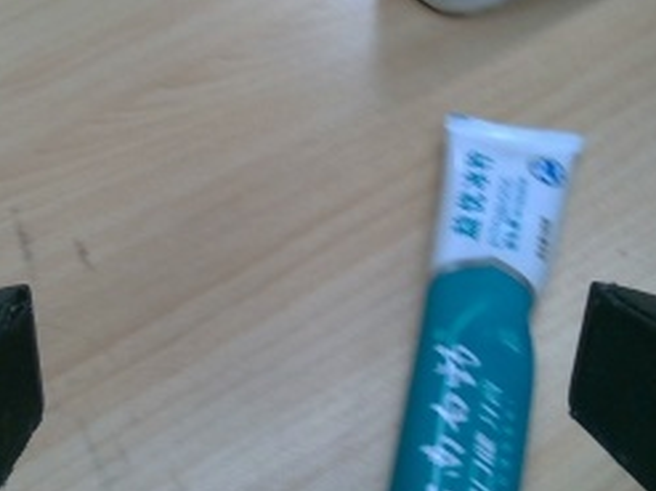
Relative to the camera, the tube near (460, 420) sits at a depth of 0.16 m.
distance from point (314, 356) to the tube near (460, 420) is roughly 0.05 m
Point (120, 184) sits 0.23 m from the camera.
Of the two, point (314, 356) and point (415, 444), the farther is point (314, 356).
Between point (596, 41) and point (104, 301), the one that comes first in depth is point (104, 301).
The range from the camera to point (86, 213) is 0.23 m.
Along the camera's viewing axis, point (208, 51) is 0.27 m out.
